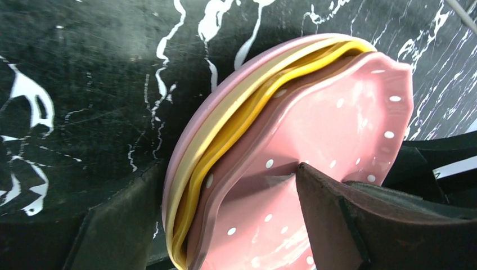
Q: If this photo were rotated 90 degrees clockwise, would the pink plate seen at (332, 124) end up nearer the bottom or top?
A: Bottom
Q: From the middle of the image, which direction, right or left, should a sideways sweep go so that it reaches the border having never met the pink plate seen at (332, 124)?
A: Left
